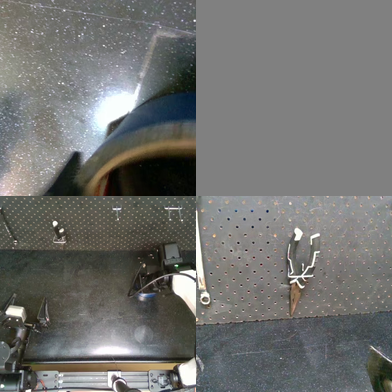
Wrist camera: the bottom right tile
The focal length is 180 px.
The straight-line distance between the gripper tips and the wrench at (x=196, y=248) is 26.3 cm.
